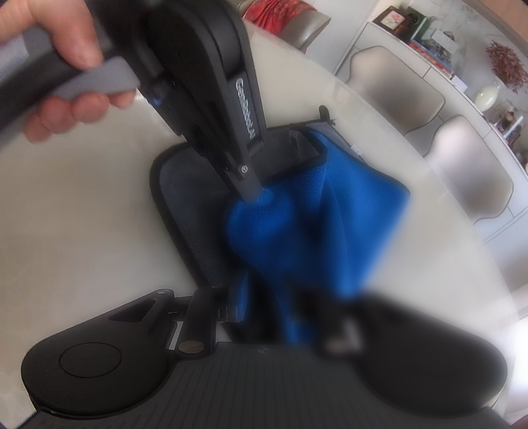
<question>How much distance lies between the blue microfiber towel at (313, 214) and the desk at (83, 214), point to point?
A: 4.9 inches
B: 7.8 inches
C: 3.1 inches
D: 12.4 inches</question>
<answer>B</answer>
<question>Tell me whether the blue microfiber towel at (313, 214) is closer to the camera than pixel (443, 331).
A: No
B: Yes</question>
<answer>A</answer>
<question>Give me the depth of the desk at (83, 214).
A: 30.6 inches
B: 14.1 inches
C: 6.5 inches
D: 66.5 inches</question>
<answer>C</answer>
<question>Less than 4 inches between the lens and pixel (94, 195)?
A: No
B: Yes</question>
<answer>A</answer>
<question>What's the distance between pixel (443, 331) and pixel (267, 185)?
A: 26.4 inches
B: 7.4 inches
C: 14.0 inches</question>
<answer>B</answer>
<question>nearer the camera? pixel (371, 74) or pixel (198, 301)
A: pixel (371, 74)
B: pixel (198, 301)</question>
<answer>B</answer>
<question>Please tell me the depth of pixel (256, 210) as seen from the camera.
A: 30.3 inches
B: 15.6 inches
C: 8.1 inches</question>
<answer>C</answer>
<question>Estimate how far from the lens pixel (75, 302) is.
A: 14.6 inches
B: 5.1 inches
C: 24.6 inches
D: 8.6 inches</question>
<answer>B</answer>
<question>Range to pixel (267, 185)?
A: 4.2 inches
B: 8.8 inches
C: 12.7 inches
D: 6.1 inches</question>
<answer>B</answer>
